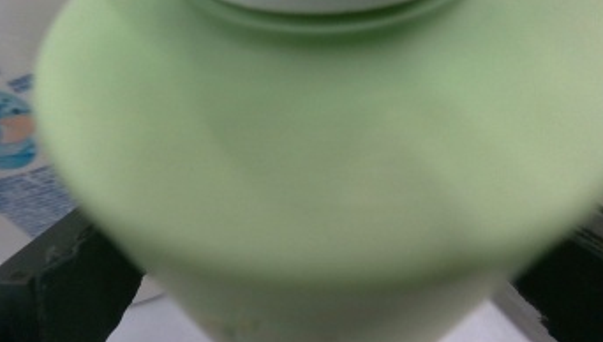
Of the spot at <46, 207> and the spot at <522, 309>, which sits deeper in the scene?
The spot at <522, 309>

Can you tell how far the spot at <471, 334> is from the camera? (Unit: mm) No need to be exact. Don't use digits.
One hundred ninety-five millimetres

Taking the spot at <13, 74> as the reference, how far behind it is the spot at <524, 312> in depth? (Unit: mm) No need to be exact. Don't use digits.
One hundred two millimetres

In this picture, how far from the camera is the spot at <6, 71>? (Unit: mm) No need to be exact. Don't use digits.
Ninety-eight millimetres

